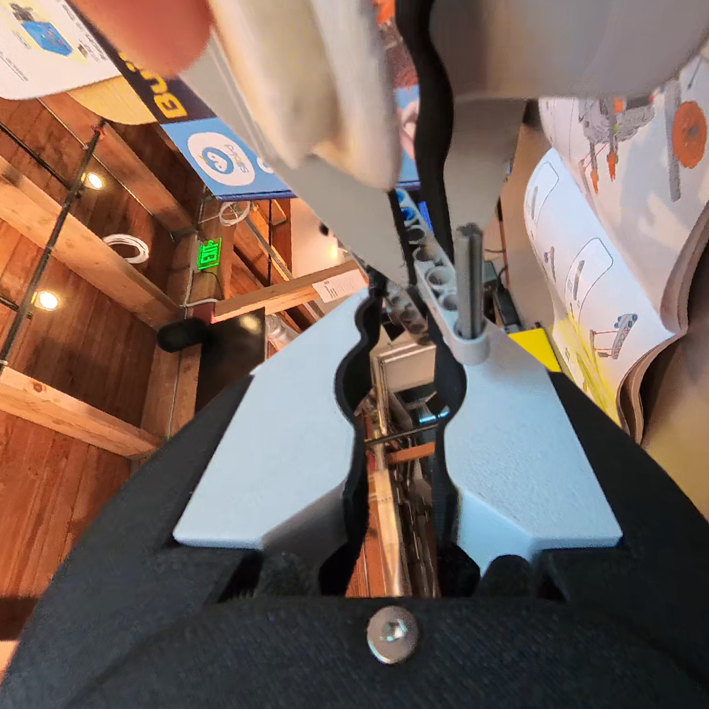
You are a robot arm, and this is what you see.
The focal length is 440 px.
Estimate the camera's range to pixel <121, 615>. Answer in metres. 0.06 m
Is pixel <568, 476> more in the foreground than pixel <168, 193>? (yes/no) yes
Give me the depth of pixel <633, 284>. Answer in metres. 0.16 m
Is pixel <582, 315> or is pixel <128, 238> the farther one from the camera? pixel <128, 238>
